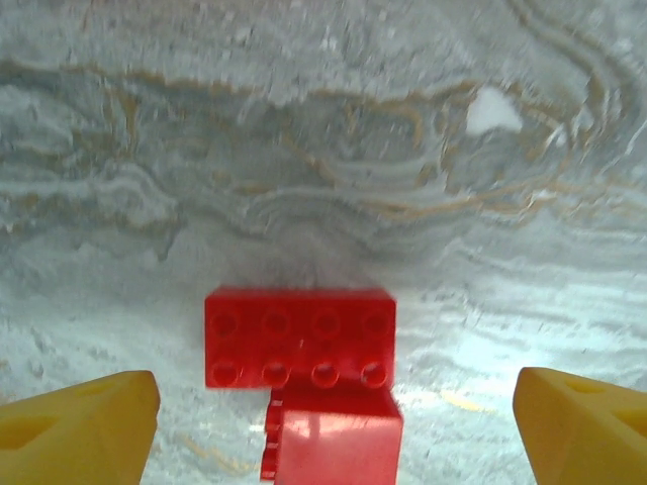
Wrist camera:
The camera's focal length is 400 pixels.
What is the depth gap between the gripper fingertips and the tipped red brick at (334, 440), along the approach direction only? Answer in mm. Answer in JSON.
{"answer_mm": 14}
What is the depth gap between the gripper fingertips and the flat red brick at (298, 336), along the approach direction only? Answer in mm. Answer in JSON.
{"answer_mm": 34}
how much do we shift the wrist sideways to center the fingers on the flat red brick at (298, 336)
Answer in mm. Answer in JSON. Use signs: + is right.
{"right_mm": -11}
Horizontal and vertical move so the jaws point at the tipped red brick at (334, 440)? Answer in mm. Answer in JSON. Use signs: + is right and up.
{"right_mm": 0, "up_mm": -34}
